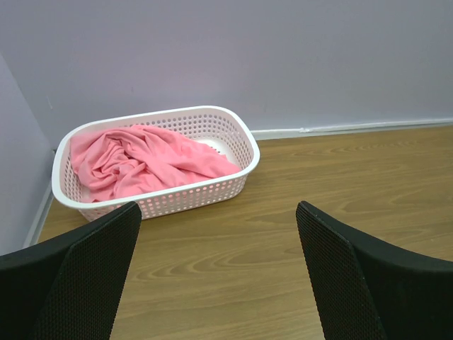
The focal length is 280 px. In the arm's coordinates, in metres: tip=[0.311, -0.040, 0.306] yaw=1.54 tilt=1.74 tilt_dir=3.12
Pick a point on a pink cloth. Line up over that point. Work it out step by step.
Pink cloth: at (122, 162)
Where the gripper would land: below the image
Gap right in the image: about -0.194 m
Gap up in the image: about 0.311 m
Image right, in the arm's axes = (cos(yaw), sin(yaw)) = (cos(1.54), sin(1.54)) = (0.031, 1.000)
Image up, in the arm's axes = (-sin(yaw), cos(yaw)) = (-1.000, 0.031)
Move = gap right * image right + gap up * image up = -0.194 * (0.031, 1.000) + 0.311 * (-1.000, 0.031) = (-0.317, -0.184) m
New position = tip + move = (0.311, -0.040) + (-0.317, -0.184) = (-0.006, -0.224) m
Distance to move = sqrt((-0.317)^2 + (-0.184)^2) = 0.367 m
Already lined up (within 0.02 m)? 0.367 >= 0.02, so no
